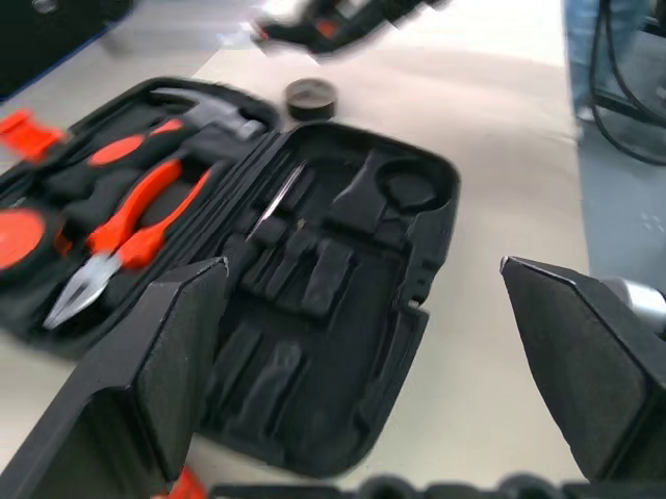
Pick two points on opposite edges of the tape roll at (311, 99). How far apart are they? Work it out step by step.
True size ~ 4.8 cm
Endpoints: (285, 99), (336, 99)
Size in the image = 336 - 285 = 51 px
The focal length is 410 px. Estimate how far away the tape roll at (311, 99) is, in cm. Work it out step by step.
Distance from the camera = focal length * true size / size in the image = 410 * 4.8 / 51 = 38.6 cm
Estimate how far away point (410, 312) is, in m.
0.23
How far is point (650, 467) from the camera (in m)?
0.06
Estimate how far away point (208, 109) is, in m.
0.34
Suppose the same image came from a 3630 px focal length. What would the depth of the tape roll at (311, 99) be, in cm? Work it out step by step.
Distance from the camera = focal length * true size / size in the image = 3630 * 4.8 / 51 = 341.6 cm
